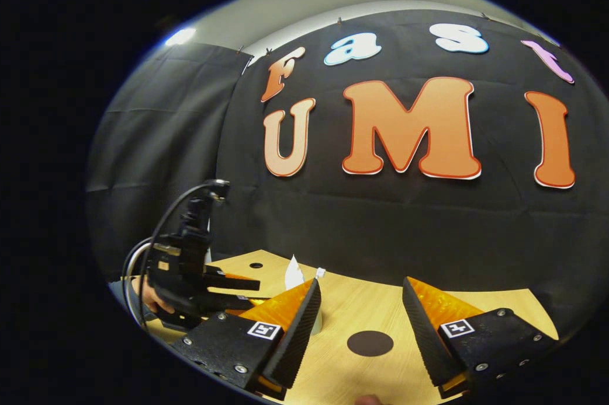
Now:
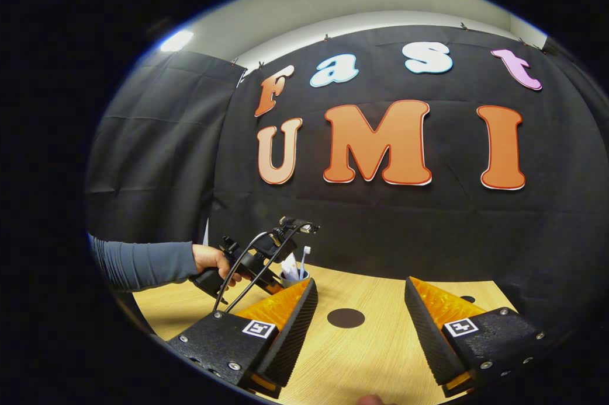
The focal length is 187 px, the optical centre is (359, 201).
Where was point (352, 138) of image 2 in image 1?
[379, 119]
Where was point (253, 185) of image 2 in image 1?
[259, 178]
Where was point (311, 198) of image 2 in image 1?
[327, 193]
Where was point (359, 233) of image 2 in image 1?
[386, 238]
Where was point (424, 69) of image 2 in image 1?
[458, 48]
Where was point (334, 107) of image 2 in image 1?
[355, 83]
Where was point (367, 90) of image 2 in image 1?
[394, 66]
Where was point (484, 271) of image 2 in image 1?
[523, 279]
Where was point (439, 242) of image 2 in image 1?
[483, 249]
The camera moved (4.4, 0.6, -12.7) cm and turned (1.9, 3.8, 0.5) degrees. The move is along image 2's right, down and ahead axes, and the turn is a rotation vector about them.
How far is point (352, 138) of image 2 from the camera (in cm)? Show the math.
In image 1: (379, 119)
Lens distortion: too large to triangulate
Depth by eye ≈ 58.0 cm
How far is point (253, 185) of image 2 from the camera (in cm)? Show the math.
In image 1: (259, 178)
Lens distortion: too large to triangulate
Depth by eye ≈ 81.9 cm
